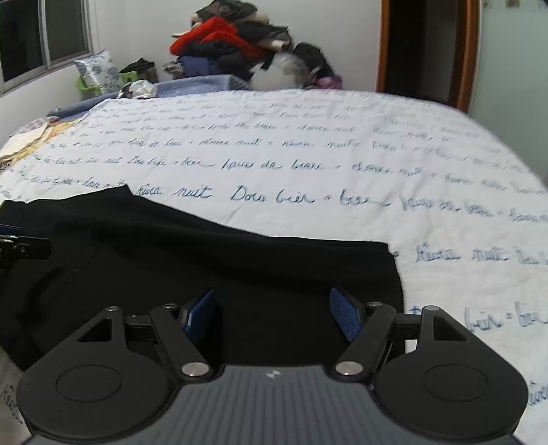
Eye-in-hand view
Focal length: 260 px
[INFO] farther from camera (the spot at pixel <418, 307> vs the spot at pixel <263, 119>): The spot at pixel <263, 119>.
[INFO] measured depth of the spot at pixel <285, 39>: 182 cm.
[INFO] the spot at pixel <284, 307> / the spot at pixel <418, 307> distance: 10 cm.
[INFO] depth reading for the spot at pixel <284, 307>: 15 cm.
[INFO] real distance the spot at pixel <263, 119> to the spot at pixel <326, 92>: 27 cm.
